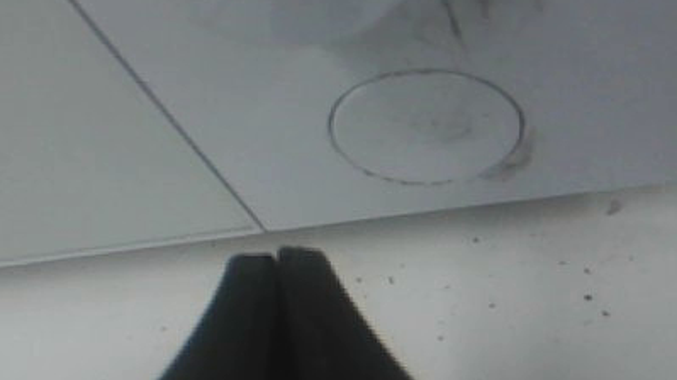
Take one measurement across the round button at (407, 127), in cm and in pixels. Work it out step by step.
Actual size ≈ 3.6 cm
Edge pixels: (330, 127), (525, 127)
Size in pixels = 525 - 330 = 195 px
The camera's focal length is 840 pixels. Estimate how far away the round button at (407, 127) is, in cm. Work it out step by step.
Depth = focal length * actual size / size in pixels = 840 * 3.6 / 195 = 15.5 cm
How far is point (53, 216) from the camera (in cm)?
20.3
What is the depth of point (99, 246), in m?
0.21
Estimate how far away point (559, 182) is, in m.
0.17
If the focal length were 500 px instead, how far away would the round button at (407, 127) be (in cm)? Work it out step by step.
Depth = focal length * actual size / size in pixels = 500 * 3.6 / 195 = 9.2 cm
